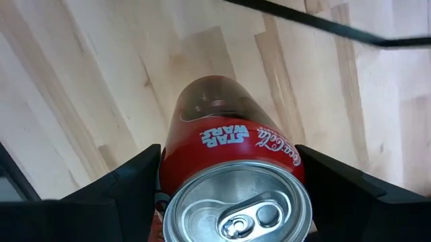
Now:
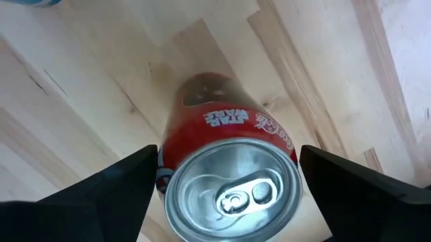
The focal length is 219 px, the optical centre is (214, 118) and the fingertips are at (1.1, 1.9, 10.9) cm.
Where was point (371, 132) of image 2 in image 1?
[333, 150]
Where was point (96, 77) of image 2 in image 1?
[127, 52]
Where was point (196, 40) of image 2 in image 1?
[211, 42]
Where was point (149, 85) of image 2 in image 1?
[165, 66]
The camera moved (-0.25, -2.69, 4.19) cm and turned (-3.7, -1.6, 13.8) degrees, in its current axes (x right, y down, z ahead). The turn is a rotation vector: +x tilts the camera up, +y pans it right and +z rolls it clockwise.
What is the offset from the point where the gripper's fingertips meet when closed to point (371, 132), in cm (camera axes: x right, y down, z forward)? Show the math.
In image 1: (333, 150)
Lens distortion: small
Corrected for the turn = (333, 150) rotated by (3.7, 1.6, -13.8) degrees = (343, 106)
Disparity in x = 343 - 371 = -28 px
Pixels from centre = 343 - 214 = 129 px
Depth = (focal length × move right - pixels from centre × move ahead) / disparity = (219 × (-0.25) - 129 × 4.19) / (-28) = (-54.75 - 540.51) / (-28) = -595.26 / (-28) = 21.3 cm
Right of the camera ≈ 15.5 cm
Down from the camera ≈ 1.3 cm
Offset = (right, down, depth) - fingertips = (15.5, 1.3, 21.3) - (1.1, 1.9, 10.9) = (14.4, -0.6, 10.4) cm
Is that point where the fingertips would close? no
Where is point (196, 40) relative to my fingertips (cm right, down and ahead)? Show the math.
In image 1: (211, 42)
Lens distortion: small
Corrected for the turn = (211, 42) rotated by (3.7, 1.6, -13.8) degrees = (197, 28)
Disparity in y = 28 - 40 = -12 px
Pixels from centre = 28 - 118 = -90 px
Depth = (focal length × move down - pixels from centre × move ahead) / disparity = (219 × (-2.69) - (-90) × 4.19) / (-12) = (-589.11 - (-377.1)) / (-12) = -212.01 / (-12) = 17.7 cm
Right of the camera = (x - centre x) × depth / focal length = (196 - 214) × 17.7 / 219 = -1.5 cm
Down from the camera = (y - centre y) × depth / focal length = (40 - 118) × 17.7 / 219 = -6.3 cm
Offset = (right, down, depth) - fingertips = (-1.5, -6.3, 17.7) - (1.1, 1.9, 10.9) = (-2.6, -8.2, 6.8) cm
Is that point where the fingertips would close? no
